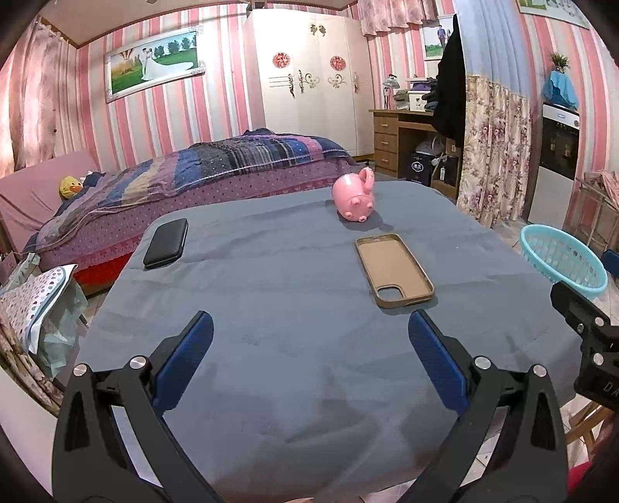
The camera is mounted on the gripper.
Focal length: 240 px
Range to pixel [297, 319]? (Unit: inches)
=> 10.1 inches
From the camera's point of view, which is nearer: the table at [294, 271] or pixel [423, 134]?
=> the table at [294, 271]
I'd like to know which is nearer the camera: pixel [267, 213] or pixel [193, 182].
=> pixel [267, 213]
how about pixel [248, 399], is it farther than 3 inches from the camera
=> yep
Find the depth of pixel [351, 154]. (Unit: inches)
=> 119.0 inches
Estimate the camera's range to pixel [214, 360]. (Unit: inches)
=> 8.4 inches
